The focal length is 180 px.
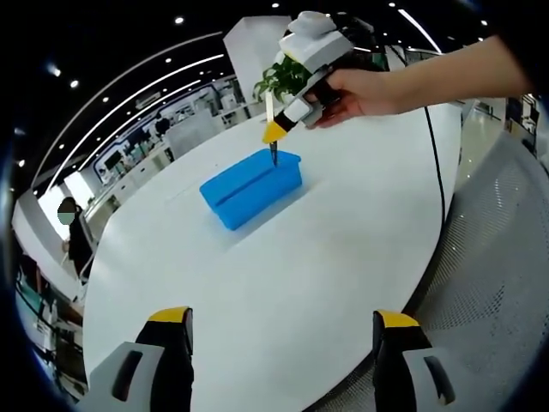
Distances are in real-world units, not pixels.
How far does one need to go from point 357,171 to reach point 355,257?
189 millimetres

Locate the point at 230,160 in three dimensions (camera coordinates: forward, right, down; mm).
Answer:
(540, -172, -200)

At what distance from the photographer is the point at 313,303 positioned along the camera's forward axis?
174 mm

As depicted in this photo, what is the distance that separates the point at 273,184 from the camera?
0.289 m

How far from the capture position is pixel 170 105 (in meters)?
3.478

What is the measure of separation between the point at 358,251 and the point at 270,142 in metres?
0.195

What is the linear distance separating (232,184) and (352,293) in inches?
11.95

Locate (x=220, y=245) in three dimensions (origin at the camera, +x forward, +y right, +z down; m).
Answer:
(0.272, -0.099, 0.037)

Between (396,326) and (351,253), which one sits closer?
(396,326)

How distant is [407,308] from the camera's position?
135 mm

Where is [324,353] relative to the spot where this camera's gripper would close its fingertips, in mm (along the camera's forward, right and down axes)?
(18, 35, 63)

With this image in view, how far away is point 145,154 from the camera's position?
3.624m

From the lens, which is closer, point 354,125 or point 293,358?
point 293,358

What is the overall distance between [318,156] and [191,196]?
1.113 ft

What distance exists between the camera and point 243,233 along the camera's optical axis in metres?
0.277

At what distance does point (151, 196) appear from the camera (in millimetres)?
581

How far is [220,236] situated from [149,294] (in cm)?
17.6

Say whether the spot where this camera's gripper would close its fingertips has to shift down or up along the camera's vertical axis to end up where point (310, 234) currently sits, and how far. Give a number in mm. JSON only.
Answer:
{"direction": "up", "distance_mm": 42}

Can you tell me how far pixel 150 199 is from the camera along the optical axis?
1.853ft

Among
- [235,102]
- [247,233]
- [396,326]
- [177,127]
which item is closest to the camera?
[396,326]

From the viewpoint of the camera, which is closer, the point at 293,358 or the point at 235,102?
the point at 293,358

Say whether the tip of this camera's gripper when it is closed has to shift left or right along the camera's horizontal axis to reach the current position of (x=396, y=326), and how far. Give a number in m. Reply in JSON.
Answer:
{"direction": "right", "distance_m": 0.057}

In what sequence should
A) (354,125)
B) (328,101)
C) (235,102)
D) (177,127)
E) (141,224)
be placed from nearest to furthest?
(328,101) < (141,224) < (354,125) < (177,127) < (235,102)

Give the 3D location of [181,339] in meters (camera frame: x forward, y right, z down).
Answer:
(0.065, -0.050, 0.058)

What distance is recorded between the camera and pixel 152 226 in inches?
15.79

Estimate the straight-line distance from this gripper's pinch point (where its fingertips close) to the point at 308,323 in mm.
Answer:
65

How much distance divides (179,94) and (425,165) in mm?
5644
